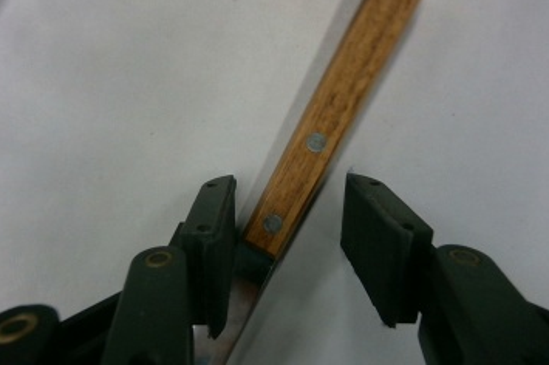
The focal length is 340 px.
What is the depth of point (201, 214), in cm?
7.6
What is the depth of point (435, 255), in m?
0.067
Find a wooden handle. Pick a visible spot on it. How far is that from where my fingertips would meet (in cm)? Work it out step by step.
Where the fingertips would meet: at (291, 202), depth ~ 11.4 cm
Wooden handle: at (382, 17), depth ~ 10.4 cm
Forward = object depth - fingertip depth = 10.4 - 11.4 = -1.0 cm
Right of the fingertips ~ 2.8 cm
Down from the fingertips ~ -5.8 cm
Distance = sqrt(forward**2 + right**2 + down**2) = sqrt((-1.0)**2 + 2.8**2 + (-5.8)**2) = 6.5 cm
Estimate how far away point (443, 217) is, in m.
0.110
